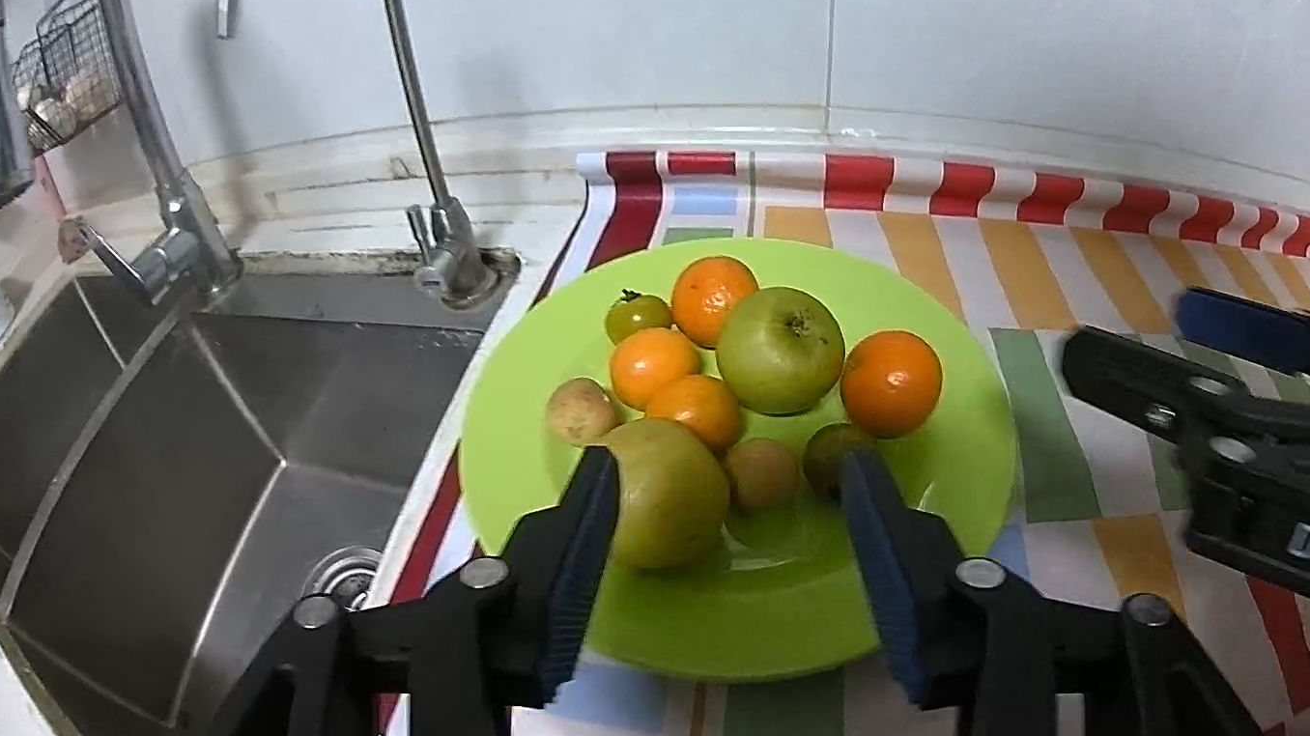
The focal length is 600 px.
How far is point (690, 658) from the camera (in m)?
0.15
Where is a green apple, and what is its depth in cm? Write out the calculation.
Location: (783, 345)
Endpoints: (743, 299), (817, 401)
Size in pixels = sqrt((817 - 743)**2 + (401 - 299)**2) = 126 px
Physical size ~ 4.8 cm
Distance from the camera = focal length * physical size / size in pixels = 600 * 4.8 / 126 = 22.9 cm
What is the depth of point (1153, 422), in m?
0.10
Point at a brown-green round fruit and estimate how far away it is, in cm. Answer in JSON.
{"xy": [670, 475], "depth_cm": 17.2}
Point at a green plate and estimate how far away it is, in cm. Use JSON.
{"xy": [778, 602], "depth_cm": 17.5}
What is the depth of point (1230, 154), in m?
0.33
